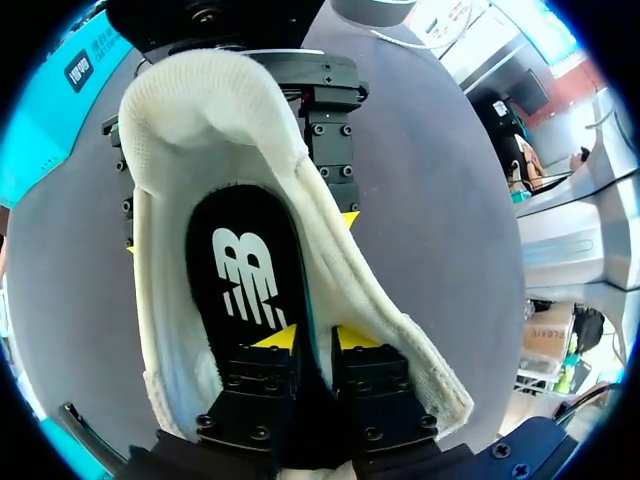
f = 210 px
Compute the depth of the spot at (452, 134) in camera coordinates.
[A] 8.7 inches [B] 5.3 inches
A
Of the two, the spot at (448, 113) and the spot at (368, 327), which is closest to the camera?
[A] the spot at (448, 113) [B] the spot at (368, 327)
B
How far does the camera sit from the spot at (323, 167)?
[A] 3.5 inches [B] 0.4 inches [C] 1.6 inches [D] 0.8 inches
A
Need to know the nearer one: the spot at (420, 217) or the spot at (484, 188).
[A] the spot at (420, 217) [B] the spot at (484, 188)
A
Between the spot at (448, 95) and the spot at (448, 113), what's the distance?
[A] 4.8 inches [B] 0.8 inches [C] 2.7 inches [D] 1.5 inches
C
